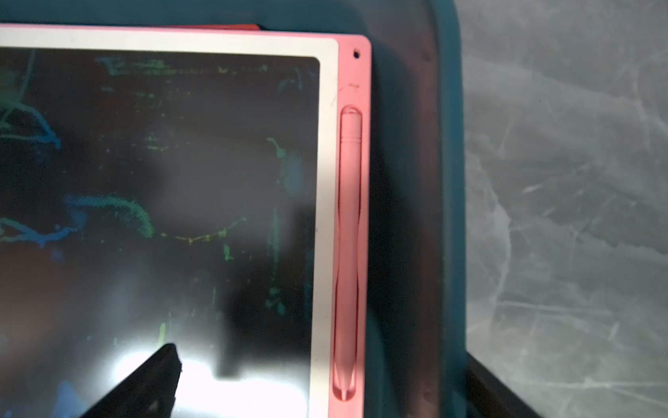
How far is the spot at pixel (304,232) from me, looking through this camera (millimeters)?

I'd say 117 millimeters.

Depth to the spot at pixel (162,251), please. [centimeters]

Roughly 11.3 centimeters from the viewpoint.

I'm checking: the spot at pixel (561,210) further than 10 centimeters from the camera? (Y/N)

Y

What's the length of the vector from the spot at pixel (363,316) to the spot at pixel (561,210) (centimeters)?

Just about 13.5 centimeters.

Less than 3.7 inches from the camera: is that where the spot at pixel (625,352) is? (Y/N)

N

